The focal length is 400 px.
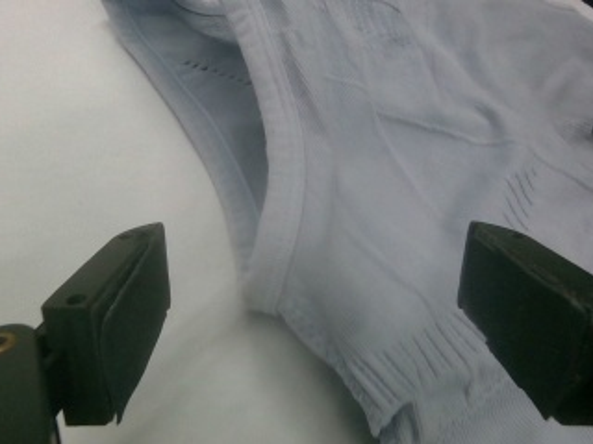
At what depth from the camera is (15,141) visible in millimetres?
158

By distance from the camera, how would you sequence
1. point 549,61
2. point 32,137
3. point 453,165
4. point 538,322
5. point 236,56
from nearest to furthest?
point 538,322
point 32,137
point 453,165
point 236,56
point 549,61

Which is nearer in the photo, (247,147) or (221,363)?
(221,363)

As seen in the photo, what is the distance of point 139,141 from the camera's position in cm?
17.6

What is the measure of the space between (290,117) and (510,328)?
0.092m

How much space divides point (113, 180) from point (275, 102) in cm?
7.6

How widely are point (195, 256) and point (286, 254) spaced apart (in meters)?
0.048

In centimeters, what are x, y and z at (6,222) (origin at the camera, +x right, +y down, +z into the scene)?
(-10.7, 0.0, 14.1)

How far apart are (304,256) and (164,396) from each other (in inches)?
2.60

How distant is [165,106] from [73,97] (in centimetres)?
4.1

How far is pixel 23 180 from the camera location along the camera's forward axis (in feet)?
0.496

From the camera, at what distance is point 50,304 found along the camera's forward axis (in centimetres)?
6.2

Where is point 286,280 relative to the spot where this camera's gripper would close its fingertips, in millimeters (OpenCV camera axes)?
(-7, 11, 15)

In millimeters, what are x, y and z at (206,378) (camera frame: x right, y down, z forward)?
(-31, 54, 137)

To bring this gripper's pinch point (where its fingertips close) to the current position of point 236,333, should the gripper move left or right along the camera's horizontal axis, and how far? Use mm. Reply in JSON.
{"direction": "left", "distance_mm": 26}

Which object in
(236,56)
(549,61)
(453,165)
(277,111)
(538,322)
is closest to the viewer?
(538,322)

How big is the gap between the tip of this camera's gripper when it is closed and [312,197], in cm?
2.7

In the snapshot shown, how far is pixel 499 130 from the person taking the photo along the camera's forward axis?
0.644 feet

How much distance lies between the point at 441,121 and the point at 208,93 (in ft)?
0.370

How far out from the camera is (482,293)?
89mm

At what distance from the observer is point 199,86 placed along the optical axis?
0.652 feet

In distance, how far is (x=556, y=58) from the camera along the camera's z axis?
248mm

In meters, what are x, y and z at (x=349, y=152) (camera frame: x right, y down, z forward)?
(0.021, -0.028, 0.165)

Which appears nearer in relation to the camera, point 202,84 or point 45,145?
point 45,145

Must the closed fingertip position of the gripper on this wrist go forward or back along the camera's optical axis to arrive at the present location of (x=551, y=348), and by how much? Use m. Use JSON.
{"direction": "back", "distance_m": 0.041}

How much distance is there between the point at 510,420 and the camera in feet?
0.475

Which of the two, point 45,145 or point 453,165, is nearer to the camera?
point 45,145
